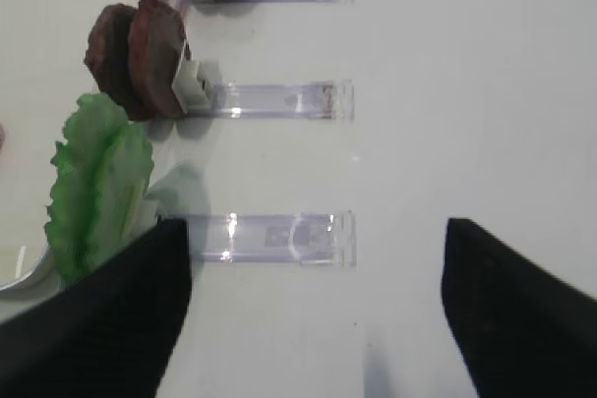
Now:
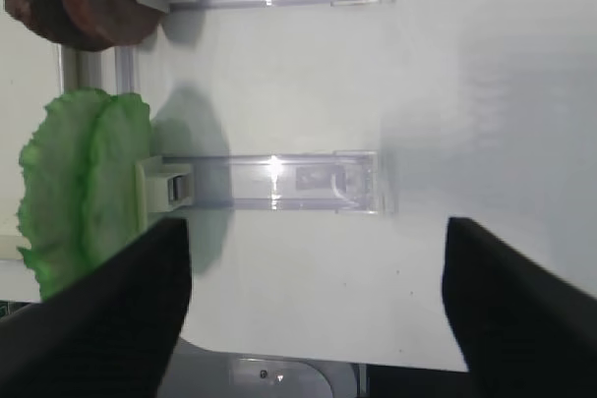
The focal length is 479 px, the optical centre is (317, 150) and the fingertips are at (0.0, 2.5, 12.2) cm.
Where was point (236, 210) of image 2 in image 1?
[206, 264]
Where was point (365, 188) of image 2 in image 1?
[327, 243]
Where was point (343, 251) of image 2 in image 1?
[304, 302]
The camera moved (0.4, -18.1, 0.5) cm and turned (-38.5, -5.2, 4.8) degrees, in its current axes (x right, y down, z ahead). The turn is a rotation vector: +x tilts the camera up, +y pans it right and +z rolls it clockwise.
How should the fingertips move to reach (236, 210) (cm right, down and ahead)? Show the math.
Match in image 1: (206, 264)
Lens distortion: small
Corrected for the turn = (206, 264) rotated by (38.5, 5.2, -4.8) degrees = (243, -65)
Disparity in y = -65 - 210 = -275 px
Pixels from centre = -65 - 150 = -215 px
Depth = (focal length · move down - pixels from centre · move ahead) / disparity = (479 · (-18.1) - (-215) · 0.5) / (-275) = (-8669.9 - (-107.5)) / (-275) = -8562.4 / (-275) = 31.1 cm
Right of the camera = (x - centre x) · depth / focal length = (236 - 317) · 31.1 / 479 = -5.3 cm
Down from the camera = (y - centre y) · depth / focal length = (210 - 150) · 31.1 / 479 = 3.9 cm
From the fingertips = (right, down, depth) - fingertips = (-5.3, 3.9, 31.1) - (0.0, 2.5, 12.2) = (-5.3, 1.4, 18.9) cm
Would the fingertips close on that exact spot? no
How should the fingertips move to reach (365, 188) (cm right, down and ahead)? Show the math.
Match in image 1: (327, 243)
Lens distortion: small
Corrected for the turn = (327, 243) rotated by (38.5, 5.2, -4.8) degrees = (369, -103)
Disparity in y = -103 - 188 = -291 px
Pixels from centre = -103 - 150 = -253 px
Depth = (focal length · move down - pixels from centre · move ahead) / disparity = (479 · (-18.1) - (-253) · 0.5) / (-291) = (-8669.9 - (-126.5)) / (-291) = -8543.4 / (-291) = 29.4 cm
Right of the camera = (x - centre x) · depth / focal length = (365 - 317) · 29.4 / 479 = 2.9 cm
Down from the camera = (y - centre y) · depth / focal length = (188 - 150) · 29.4 / 479 = 2.3 cm
From the fingertips = (right, down, depth) - fingertips = (2.9, 2.3, 29.4) - (0.0, 2.5, 12.2) = (2.9, -0.2, 17.2) cm
Would the fingertips close on that exact spot? no
